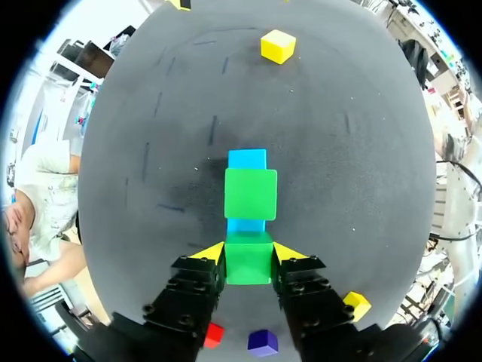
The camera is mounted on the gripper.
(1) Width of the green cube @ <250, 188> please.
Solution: around 3.0 cm
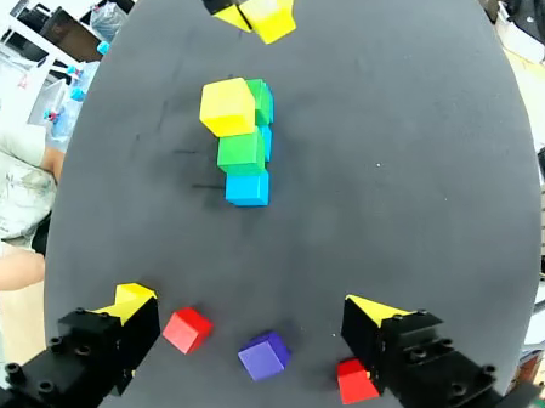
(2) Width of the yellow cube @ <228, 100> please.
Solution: around 3.7 cm
